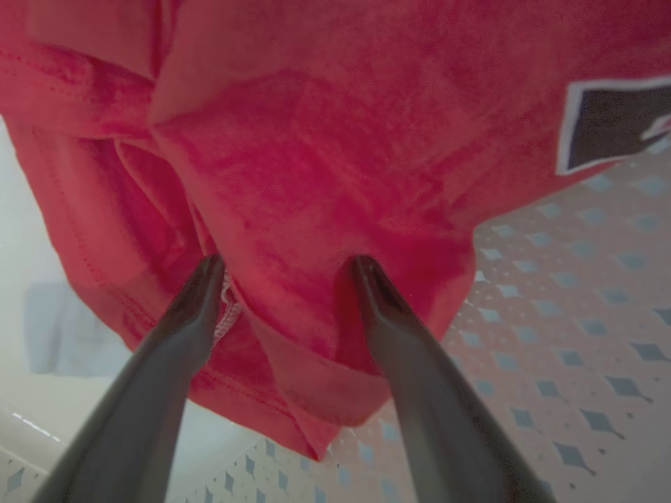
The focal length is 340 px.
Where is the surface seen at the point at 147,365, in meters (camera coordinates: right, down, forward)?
(-0.038, 0.023, 0.066)

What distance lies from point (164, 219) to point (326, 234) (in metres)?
0.06

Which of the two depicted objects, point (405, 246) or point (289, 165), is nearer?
point (289, 165)

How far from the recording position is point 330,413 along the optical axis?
12.7 cm

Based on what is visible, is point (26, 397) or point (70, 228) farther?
point (26, 397)

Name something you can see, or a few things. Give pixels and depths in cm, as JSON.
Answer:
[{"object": "red clothing", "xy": [308, 140], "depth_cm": 10.3}, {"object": "basket", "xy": [587, 293], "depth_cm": 11.2}]

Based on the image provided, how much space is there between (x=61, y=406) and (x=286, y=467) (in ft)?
0.37

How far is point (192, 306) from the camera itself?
3.20 inches

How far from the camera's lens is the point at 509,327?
4.88 inches

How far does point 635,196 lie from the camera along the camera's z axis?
0.11 metres

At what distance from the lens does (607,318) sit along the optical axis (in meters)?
0.11

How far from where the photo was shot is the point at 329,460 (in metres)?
0.14

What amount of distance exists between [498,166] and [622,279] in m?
0.05

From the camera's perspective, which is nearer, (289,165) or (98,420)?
(98,420)

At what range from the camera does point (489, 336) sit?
12.7 centimetres

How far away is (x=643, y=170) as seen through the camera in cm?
11.1

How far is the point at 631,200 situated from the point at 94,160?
0.579 feet

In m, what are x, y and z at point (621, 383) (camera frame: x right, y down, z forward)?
(0.076, 0.036, 0.097)
